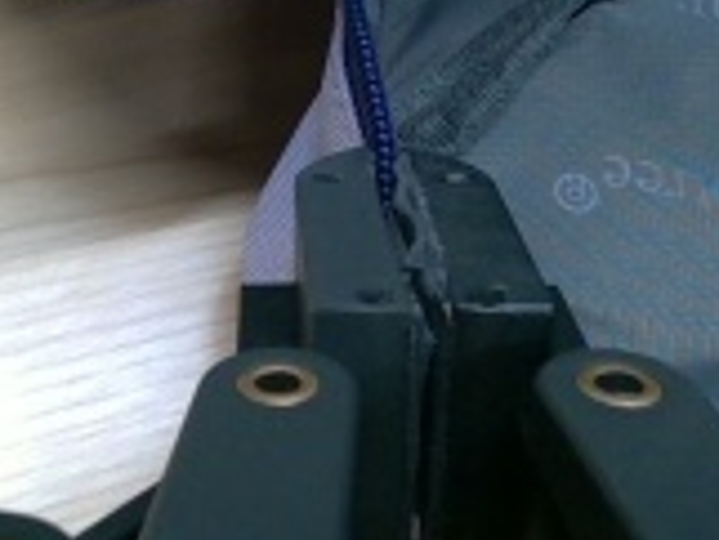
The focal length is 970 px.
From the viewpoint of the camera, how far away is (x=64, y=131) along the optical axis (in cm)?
15.2

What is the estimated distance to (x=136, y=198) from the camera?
0.498ft

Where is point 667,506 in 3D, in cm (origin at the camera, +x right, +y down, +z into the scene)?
(1.9, 1.5, 6.4)

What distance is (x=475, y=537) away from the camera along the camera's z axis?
89 millimetres

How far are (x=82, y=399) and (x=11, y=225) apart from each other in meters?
0.029

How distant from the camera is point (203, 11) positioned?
0.168 meters

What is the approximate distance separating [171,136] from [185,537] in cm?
10.6

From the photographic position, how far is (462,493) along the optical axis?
0.288 ft

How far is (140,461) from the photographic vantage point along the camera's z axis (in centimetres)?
13.8

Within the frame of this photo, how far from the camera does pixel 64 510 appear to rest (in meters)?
0.133

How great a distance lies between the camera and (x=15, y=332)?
139 mm

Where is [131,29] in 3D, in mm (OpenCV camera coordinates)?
(-39, -42, 163)

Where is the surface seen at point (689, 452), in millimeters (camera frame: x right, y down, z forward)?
(22, 12, 69)

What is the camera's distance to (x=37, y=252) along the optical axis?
145mm
